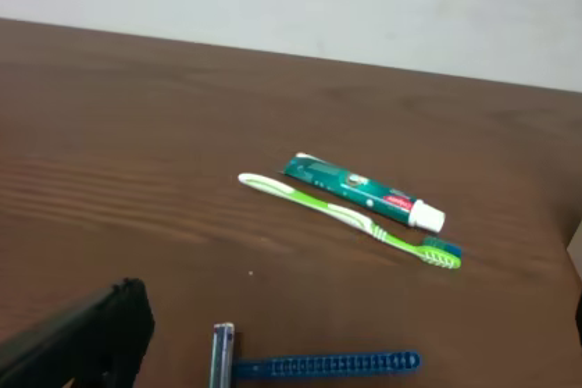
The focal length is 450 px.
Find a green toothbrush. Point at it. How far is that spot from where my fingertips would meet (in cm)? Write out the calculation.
Where the fingertips would meet: pixel (349, 298), depth ~ 9.5 cm
Green toothbrush: pixel (438, 253), depth ~ 32.3 cm
Forward = object depth - fingertip depth = 32.3 - 9.5 = 22.8 cm
Right of the fingertips ~ 6.1 cm
Down from the fingertips ~ 4.8 cm
Distance = sqrt(forward**2 + right**2 + down**2) = sqrt(22.8**2 + 6.1**2 + 4.8**2) = 24.1 cm
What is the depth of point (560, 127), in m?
0.528
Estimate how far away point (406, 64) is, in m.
0.614
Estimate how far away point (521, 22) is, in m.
0.574
